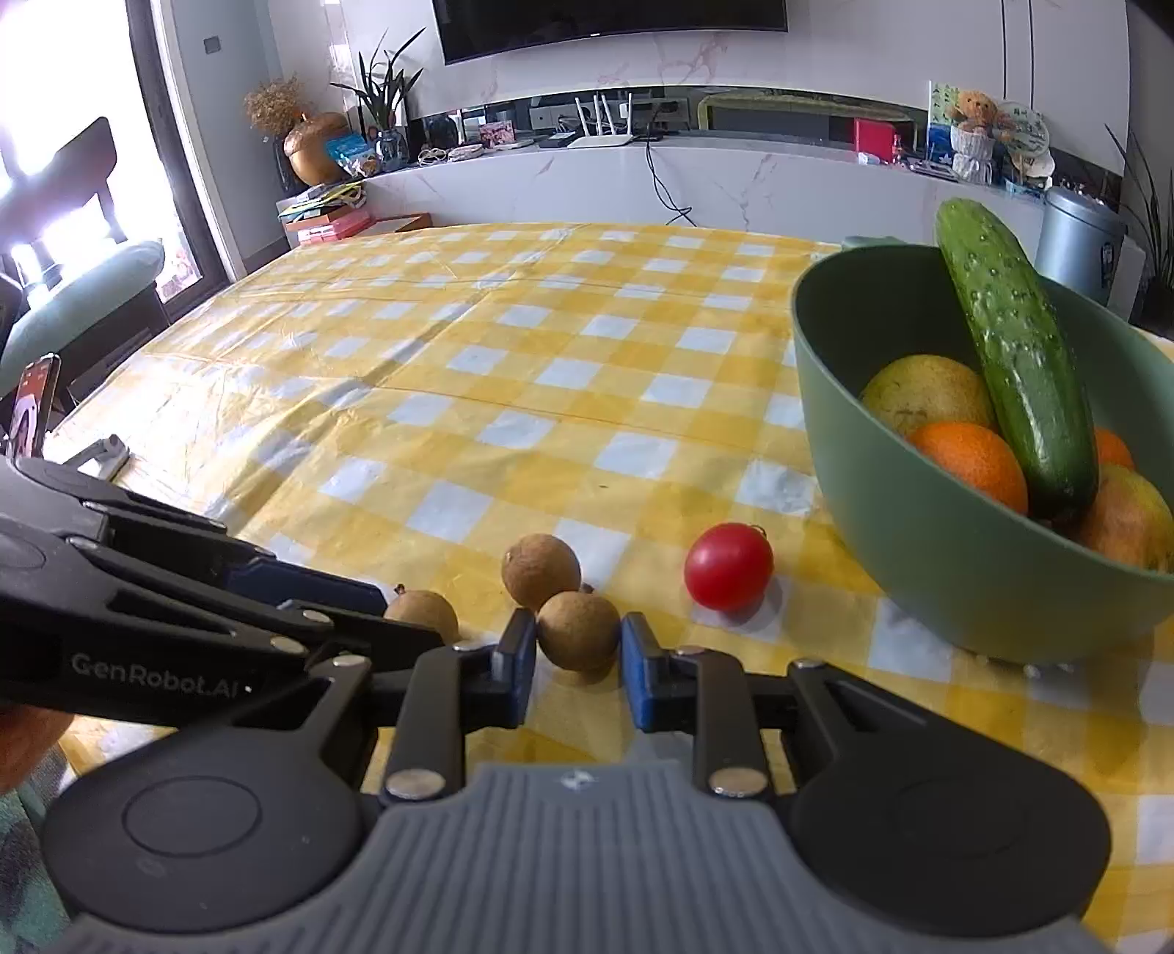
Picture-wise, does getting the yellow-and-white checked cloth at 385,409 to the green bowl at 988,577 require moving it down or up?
Down.
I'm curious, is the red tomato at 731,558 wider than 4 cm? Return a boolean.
False
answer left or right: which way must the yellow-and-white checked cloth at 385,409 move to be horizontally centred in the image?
Right.
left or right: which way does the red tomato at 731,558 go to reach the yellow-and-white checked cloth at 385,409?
Left.
